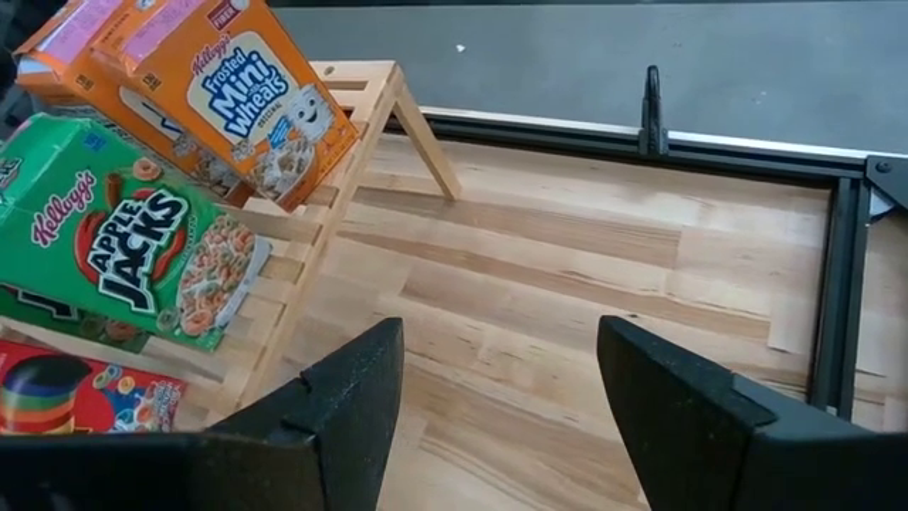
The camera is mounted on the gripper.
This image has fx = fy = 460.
**How should the TCP move vertically in its camera image, up or down, to point straight at the orange box seen at 206,54?**
Camera frame says up.

**If I'm looking through this camera, how far away is the orange box seen at 206,54? Roughly is fine.**
I'd say 217 mm.

**Quick sanity check: is the red cereal box seen at 67,395 closer than 510 mm to the end effector tips? Reply YES or NO.**
YES

**Operator check: the orange box seen at 206,54 left or right of TCP?**
Hmm, left.

